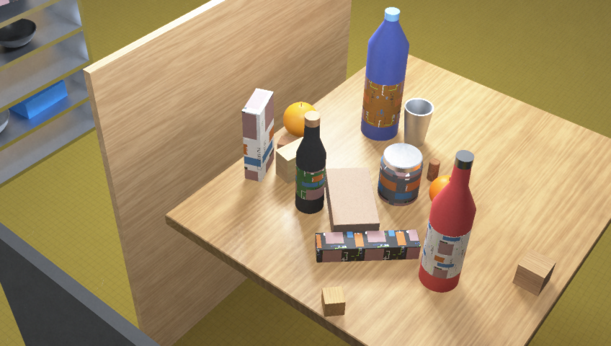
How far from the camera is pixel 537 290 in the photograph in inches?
52.87

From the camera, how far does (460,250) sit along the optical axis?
4.205 ft

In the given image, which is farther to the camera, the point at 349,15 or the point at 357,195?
the point at 349,15

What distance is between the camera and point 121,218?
1619 millimetres

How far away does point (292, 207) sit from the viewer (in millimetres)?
1513

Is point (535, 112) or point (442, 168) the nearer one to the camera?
point (442, 168)

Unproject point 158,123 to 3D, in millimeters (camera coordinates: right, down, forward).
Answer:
(-319, -107, 1578)

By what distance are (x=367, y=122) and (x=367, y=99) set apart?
64 mm

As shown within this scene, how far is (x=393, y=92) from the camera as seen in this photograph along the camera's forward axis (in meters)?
1.59

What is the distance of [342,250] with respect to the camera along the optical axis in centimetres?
138.1

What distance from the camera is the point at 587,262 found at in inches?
90.70

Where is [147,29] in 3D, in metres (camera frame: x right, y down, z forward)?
(-0.715, -0.646, 3.292)

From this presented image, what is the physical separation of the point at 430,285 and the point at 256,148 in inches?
17.71

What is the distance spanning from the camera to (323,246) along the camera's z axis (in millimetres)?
1384

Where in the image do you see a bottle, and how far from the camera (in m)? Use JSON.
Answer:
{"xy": [310, 167], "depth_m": 1.414}

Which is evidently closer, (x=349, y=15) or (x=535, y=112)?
(x=535, y=112)

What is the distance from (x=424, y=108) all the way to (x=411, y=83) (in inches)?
8.78

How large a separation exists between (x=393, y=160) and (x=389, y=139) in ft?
0.75
